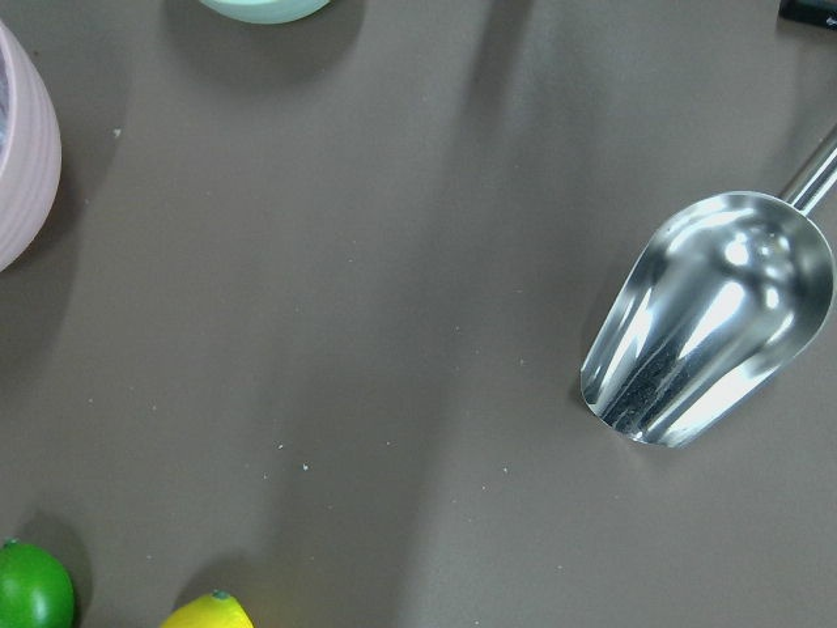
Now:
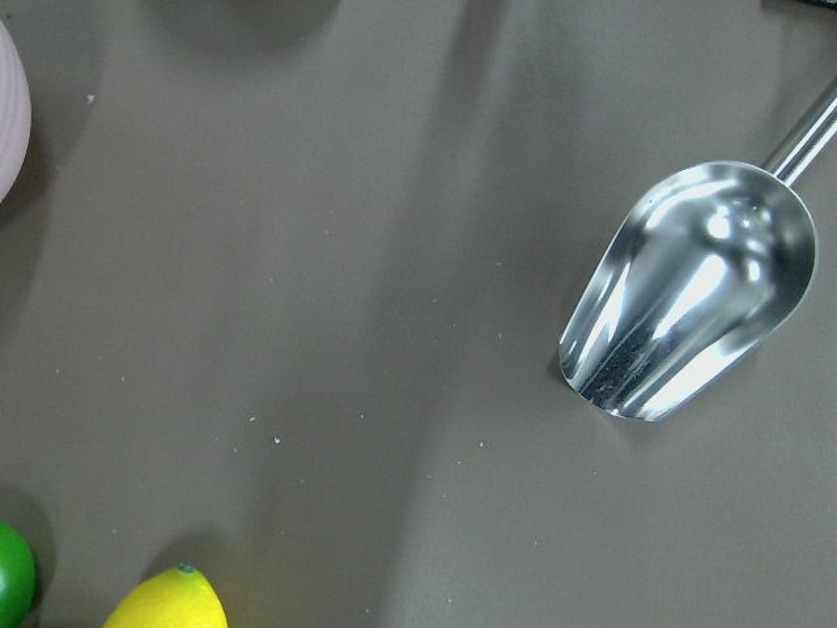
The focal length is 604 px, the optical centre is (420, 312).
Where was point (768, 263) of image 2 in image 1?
[786, 290]
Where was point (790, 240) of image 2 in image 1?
[808, 267]
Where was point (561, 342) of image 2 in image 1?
[583, 369]
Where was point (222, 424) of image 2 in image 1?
[252, 451]
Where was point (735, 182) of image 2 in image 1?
[753, 211]
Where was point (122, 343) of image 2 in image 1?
[153, 373]
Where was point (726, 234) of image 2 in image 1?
[744, 261]
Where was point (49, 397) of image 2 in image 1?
[82, 426]
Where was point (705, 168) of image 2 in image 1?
[723, 198]
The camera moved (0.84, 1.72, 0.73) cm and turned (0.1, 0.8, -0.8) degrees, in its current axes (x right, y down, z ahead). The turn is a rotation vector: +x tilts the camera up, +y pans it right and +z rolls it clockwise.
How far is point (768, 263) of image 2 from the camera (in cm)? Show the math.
Match in image 1: (786, 290)
Lens distortion: small
With the camera's turn undone = (786, 290) rotated by (-0.1, -0.8, 0.8) degrees = (775, 296)
Parallax in y = 296 - 263 = 33 px
Pixels from centre = 296 - 312 = -16 px
Depth = (focal length * move down - pixels from centre * move ahead) / parallax = (604 * 1.72 - (-16) * 0.73) / 33 = (1038.88 - (-11.68)) / 33 = 1050.56 / 33 = 31.8 cm
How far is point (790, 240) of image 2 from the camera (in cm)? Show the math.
Match in image 1: (808, 267)
Lens distortion: small
With the camera's turn undone = (808, 267) rotated by (-0.1, -0.8, 0.8) degrees = (797, 274)
Parallax in y = 274 - 240 = 34 px
Pixels from centre = 274 - 312 = -38 px
Depth = (focal length * move down - pixels from centre * move ahead) / parallax = (604 * 1.72 - (-38) * 0.73) / 34 = (1038.88 - (-27.74)) / 34 = 1066.62 / 34 = 31.4 cm
